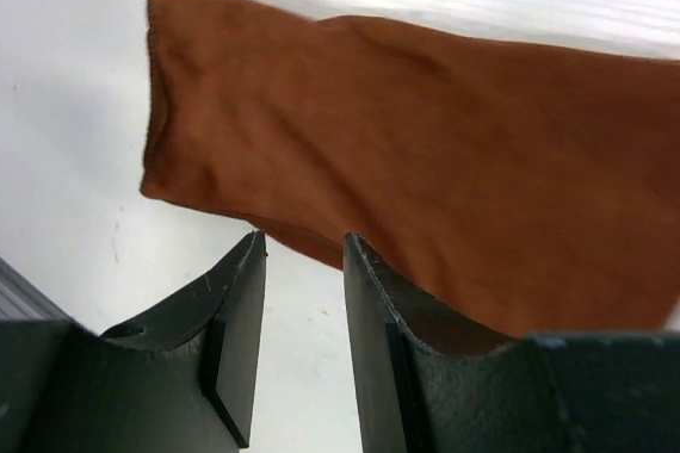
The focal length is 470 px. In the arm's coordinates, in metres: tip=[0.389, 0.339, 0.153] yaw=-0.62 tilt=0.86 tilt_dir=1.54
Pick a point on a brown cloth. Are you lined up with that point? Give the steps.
Brown cloth: pixel (508, 171)
Going straight down, the gripper lands at: (433, 183)
Error right in the image: about 0.038 m
Error up in the image: about 0.010 m
Image right, in the arm's axes = (cos(yaw), sin(yaw)) = (cos(-0.62), sin(-0.62)) = (0.814, -0.581)
Image up, in the arm's axes = (-sin(yaw), cos(yaw)) = (0.581, 0.814)
Move = error right * image right + error up * image up = 0.038 * (0.814, -0.581) + 0.010 * (0.581, 0.814) = (0.037, -0.014) m
New position = tip + move = (0.389, 0.339) + (0.037, -0.014) = (0.426, 0.325) m
Length of the move = sqrt(0.037^2 + (-0.014)^2) = 0.040 m
Lined up (within 0.02 m)? 0.040 >= 0.02, so no
